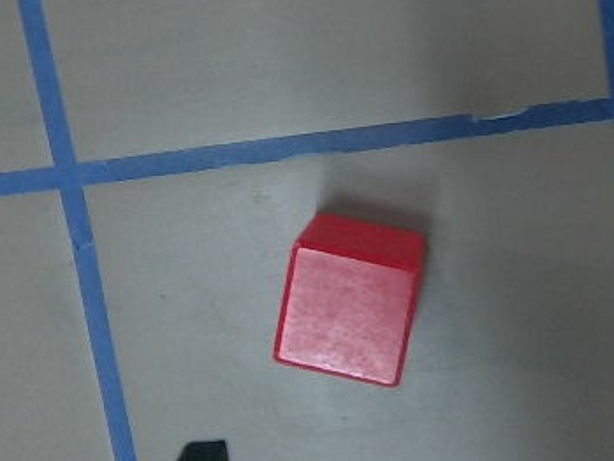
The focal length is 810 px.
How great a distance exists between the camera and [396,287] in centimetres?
29.1

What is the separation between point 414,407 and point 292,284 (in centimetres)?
9.7

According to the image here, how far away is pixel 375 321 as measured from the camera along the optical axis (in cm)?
29.5

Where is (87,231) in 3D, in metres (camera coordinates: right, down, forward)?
(-0.091, 0.000, 0.358)

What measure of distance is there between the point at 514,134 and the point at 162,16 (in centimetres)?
14.9

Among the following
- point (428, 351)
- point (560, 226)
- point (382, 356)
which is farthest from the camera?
point (428, 351)

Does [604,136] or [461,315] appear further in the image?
[461,315]

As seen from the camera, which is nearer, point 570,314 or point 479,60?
point 479,60

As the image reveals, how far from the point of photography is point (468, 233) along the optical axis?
1.090 ft

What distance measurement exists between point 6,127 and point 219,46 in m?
0.096

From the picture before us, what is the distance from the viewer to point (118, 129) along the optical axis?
0.344 metres

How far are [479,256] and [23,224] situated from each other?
0.192 m

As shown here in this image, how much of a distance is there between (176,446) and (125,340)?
53mm

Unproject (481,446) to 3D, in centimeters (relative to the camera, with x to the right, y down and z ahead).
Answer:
(7.6, 9.3, 35.6)

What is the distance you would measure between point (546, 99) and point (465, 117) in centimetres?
3.3

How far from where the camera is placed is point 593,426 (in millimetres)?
345

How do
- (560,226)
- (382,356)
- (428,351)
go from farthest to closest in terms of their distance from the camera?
(428,351)
(560,226)
(382,356)

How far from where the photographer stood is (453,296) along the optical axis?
1.117 ft

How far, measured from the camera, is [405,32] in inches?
12.39

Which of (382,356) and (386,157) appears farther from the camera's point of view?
(386,157)

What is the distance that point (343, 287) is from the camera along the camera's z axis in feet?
0.964

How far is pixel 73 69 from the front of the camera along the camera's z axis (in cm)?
34.0

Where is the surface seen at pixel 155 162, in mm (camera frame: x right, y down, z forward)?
(-62, -28, 345)
